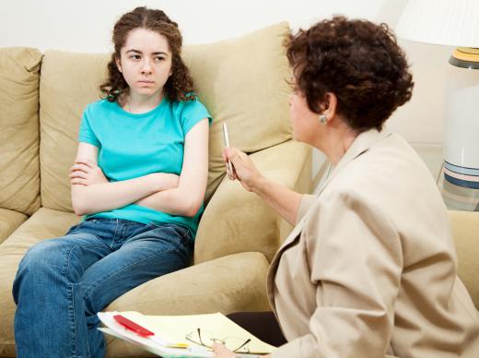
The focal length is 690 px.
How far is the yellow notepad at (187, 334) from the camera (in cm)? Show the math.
Opposite edges: (97, 314), (275, 348)
True size across the view ≈ 34.4 cm
Size in pixels = √((275 - 97)² + (348 - 314)²) = 181 px
Distance = focal length × true size / size in pixels = 690 × 34.4 / 181 = 131.1 cm
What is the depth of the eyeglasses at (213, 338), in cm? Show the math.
Opposite edges: (186, 334), (243, 346)
True size across the view ≈ 11.0 cm
Size in pixels = √((243 - 186)² + (346 - 334)²) = 58 px
Distance = focal length × true size / size in pixels = 690 × 11.0 / 58 = 130.9 cm
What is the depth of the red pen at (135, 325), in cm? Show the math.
Opposite edges: (113, 315), (151, 336)
True size across the view ≈ 7.9 cm
Size in pixels = √((151 - 113)² + (336 - 315)²) = 43 px
Distance = focal length × true size / size in pixels = 690 × 7.9 / 43 = 126.8 cm
